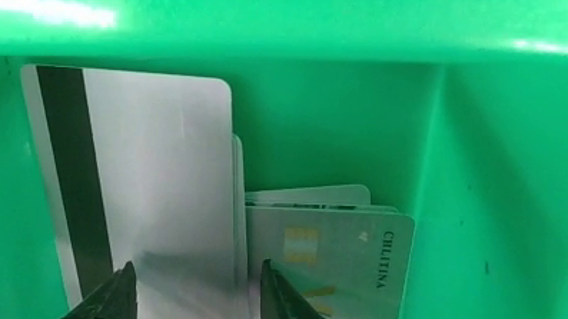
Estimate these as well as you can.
- With the bin @ x=481, y=79 as the goal, is the required motion of the silvery-grey credit card @ x=345, y=258 to the left or to the right in the image?
= right
- Tell me whether the silvery-grey credit card @ x=345, y=258 needs to go down or up in the image to reach the bin @ x=481, y=79.
= up
